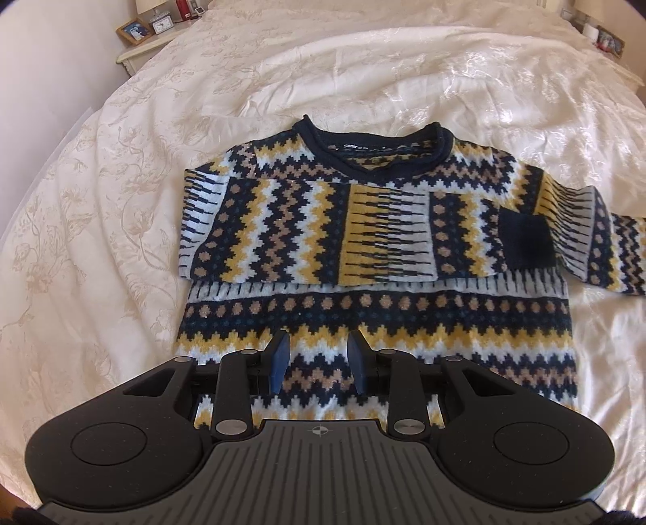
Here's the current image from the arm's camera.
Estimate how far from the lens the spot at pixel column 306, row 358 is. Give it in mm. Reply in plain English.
The distance from the camera to the spot at pixel column 306, row 358 is 235 millimeters.
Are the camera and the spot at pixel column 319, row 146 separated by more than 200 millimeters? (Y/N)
Y
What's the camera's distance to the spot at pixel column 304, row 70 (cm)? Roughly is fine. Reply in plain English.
The distance between the lens and the spot at pixel column 304, row 70 is 45 centimeters.
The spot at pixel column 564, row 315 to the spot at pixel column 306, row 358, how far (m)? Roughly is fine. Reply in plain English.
The spot at pixel column 564, row 315 and the spot at pixel column 306, row 358 sit about 0.25 meters from each other.
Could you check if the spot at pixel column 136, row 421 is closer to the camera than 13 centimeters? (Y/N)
Y
